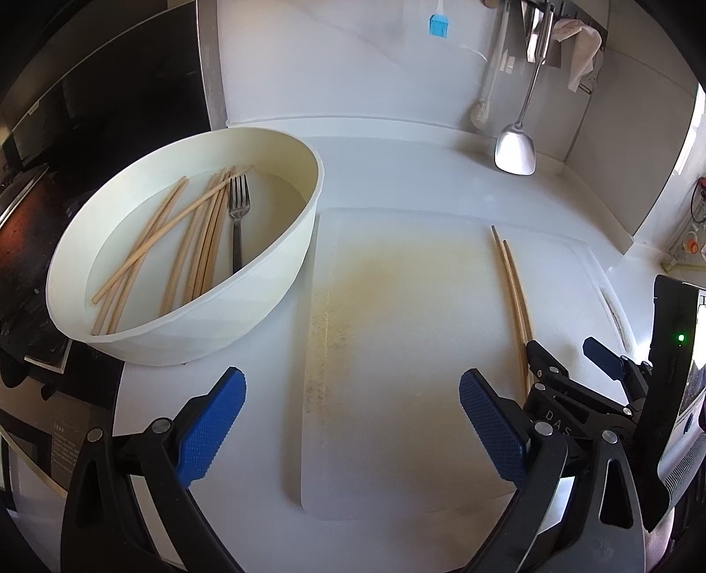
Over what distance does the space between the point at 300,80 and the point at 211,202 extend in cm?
28.2

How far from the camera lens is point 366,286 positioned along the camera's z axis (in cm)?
21.7

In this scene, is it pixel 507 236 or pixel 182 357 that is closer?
pixel 182 357

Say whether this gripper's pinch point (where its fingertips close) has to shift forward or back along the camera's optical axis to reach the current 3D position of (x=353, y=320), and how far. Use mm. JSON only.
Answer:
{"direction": "forward", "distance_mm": 68}

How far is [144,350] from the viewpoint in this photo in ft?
0.406

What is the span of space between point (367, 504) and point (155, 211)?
35.6 centimetres

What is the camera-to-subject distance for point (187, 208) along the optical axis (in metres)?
0.240

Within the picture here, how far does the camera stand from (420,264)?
23.5 centimetres

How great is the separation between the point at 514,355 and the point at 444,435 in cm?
8.8

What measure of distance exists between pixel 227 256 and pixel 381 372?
6.17 inches

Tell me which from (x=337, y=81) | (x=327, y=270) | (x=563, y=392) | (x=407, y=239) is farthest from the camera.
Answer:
(x=337, y=81)

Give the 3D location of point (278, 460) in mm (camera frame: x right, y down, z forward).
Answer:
(-47, 104, 142)

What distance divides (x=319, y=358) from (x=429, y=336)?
3.22 inches

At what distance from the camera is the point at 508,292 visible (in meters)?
0.222

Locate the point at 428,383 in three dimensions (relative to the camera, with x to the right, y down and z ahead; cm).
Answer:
(5.1, 6.0, 17.2)

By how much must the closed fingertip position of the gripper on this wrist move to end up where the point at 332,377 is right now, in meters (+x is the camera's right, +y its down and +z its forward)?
(-0.014, 0.020, 0.042)

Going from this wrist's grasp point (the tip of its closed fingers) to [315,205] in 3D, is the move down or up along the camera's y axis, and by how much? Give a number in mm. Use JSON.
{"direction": "up", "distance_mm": 95}

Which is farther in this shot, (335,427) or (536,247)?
(536,247)

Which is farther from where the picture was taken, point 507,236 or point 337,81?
point 337,81

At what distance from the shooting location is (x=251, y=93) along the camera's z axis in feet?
1.136

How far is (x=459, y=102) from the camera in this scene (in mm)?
378

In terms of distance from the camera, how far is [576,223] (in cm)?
34.3

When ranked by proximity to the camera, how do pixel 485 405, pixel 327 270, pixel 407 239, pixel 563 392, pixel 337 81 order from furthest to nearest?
pixel 337 81 → pixel 407 239 → pixel 327 270 → pixel 563 392 → pixel 485 405

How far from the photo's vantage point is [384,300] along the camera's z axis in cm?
21.1

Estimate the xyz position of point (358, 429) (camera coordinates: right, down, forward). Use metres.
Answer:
(0.004, 0.083, 0.153)

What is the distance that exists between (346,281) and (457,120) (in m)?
0.425

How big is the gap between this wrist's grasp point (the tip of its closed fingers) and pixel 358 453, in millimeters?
63
